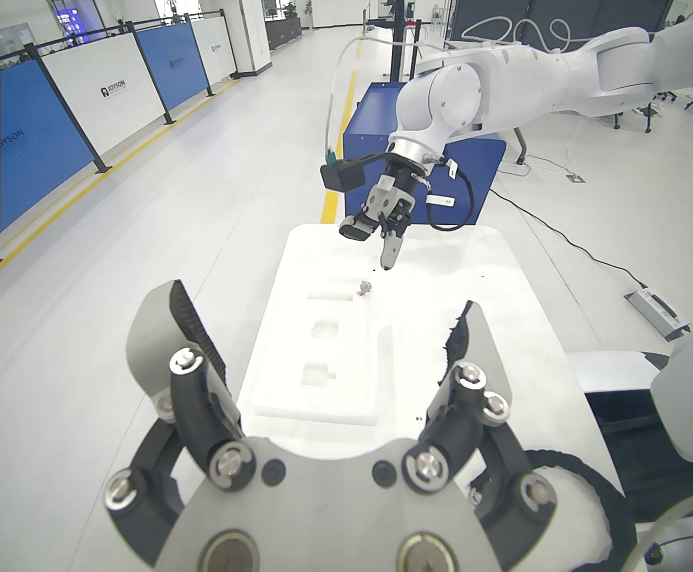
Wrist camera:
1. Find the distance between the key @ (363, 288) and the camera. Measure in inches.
~21.6 inches.
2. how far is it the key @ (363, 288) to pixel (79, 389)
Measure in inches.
~54.5 inches.
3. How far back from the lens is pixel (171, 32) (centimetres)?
~328.2 centimetres.
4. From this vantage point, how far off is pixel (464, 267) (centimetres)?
~62.8 centimetres.
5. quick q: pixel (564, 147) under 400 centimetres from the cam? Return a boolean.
True
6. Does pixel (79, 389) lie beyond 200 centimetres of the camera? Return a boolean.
False
